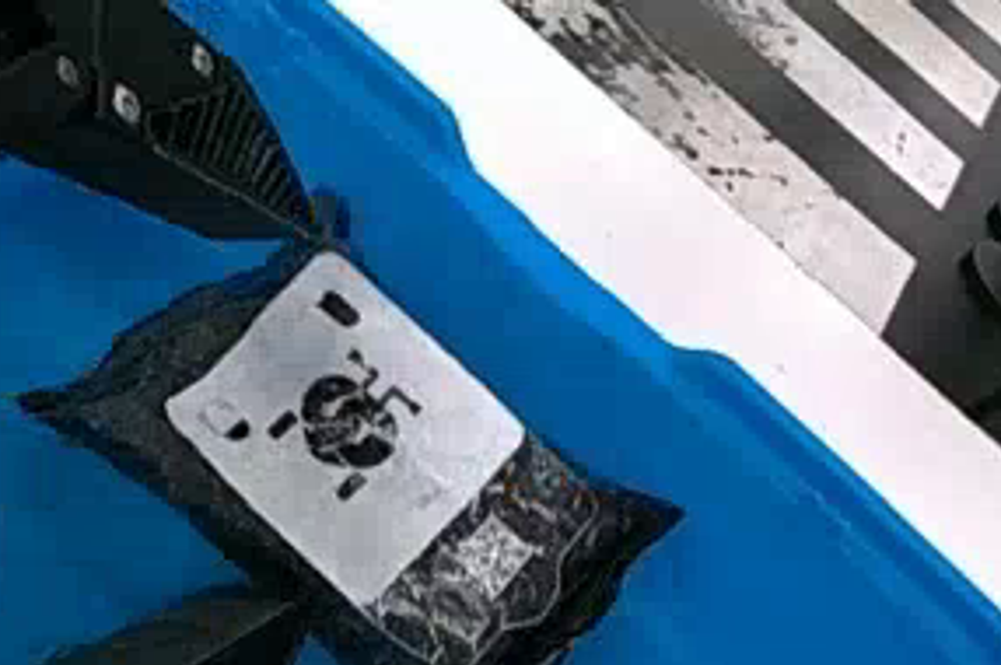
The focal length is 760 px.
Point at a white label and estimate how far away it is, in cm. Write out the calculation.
Location: (369, 484)
Edges: (249, 330), (442, 523)
Size in the image = √((442 − 249)² + (523 − 330)²) = 273 px
True size ≈ 6.2 cm
Distance = focal length × true size ÷ size in the image = 760 × 6.2 ÷ 273 = 17.3 cm
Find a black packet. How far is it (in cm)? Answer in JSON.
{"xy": [456, 638], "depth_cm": 16.7}
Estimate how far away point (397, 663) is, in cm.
16.5
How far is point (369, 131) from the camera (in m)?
0.18
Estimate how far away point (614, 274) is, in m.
0.30
